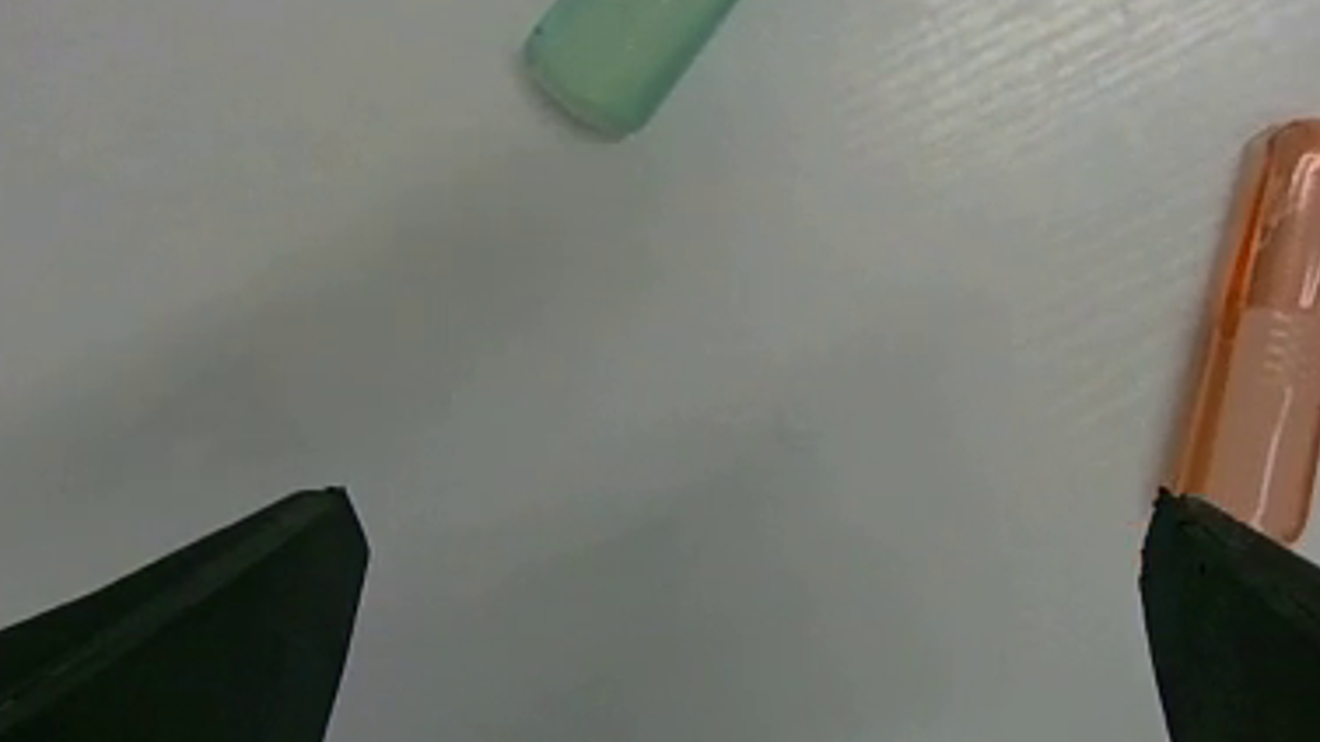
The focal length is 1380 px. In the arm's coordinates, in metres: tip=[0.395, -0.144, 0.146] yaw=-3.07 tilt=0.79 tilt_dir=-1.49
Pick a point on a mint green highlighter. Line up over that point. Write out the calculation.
Mint green highlighter: at (642, 5)
Spot straight below the gripper: (775, 395)
Error right in the picture ≈ -0.024 m
Error up in the picture ≈ 0.076 m
Picture right, in the arm's axes = (cos(yaw), sin(yaw)) = (cos(-3.07), sin(-3.07)) = (-0.997, -0.072)
Picture up, in the arm's axes = (-sin(yaw), cos(yaw)) = (0.072, -0.997)
Move = error right × picture right + error up × picture up = -0.024 × (-0.997, -0.072) + 0.076 × (0.072, -0.997) = (0.029, -0.074) m
Target = tip + move = (0.395, -0.144) + (0.029, -0.074) = (0.424, -0.218) m
Distance to move = √(0.029² + (-0.074)²) = 0.079 m
Lined up before the move (within 0.02 m)? 0.079 ≥ 0.02, so no
